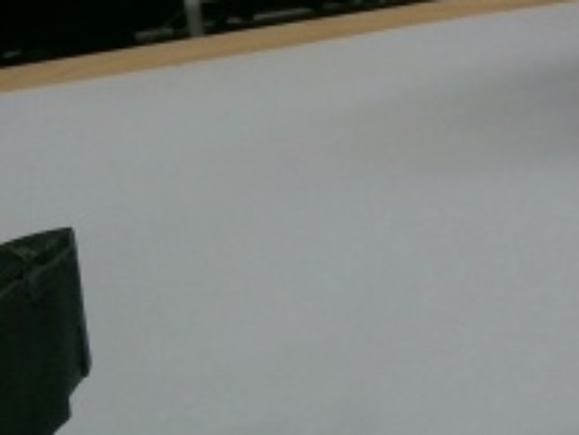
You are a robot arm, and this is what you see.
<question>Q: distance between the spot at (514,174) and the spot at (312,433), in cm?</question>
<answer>approx. 16.7 cm</answer>
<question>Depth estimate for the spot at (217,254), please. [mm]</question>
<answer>approx. 258 mm</answer>
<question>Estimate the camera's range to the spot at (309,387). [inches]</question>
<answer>approx. 7.9 in</answer>
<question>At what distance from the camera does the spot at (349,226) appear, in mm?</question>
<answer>approx. 266 mm</answer>
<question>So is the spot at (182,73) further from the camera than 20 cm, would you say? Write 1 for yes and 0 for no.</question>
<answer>1</answer>
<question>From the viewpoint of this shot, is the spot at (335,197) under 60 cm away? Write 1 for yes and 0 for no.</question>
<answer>1</answer>
